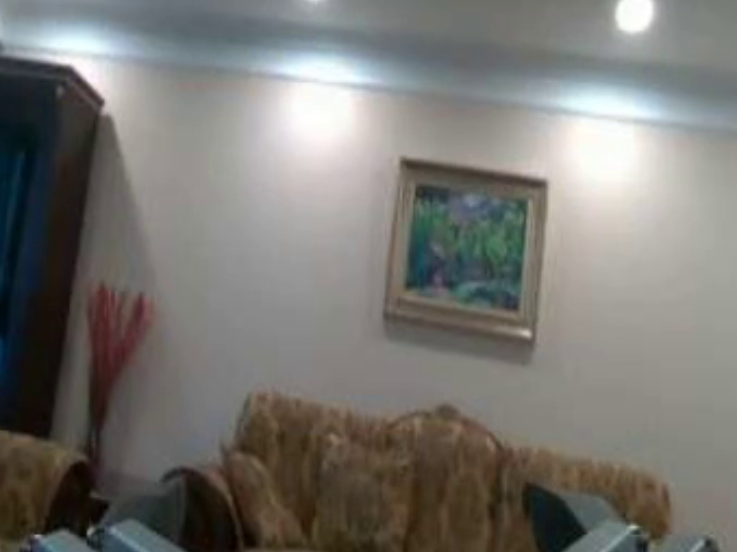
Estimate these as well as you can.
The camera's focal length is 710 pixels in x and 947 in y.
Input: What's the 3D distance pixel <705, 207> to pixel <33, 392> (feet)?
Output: The distance is about 11.8 ft.
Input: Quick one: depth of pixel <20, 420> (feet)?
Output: 11.8 ft or so.
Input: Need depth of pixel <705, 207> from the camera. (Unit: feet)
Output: Somewhere near 12.1 ft.
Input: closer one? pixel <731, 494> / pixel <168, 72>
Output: Closer: pixel <731, 494>
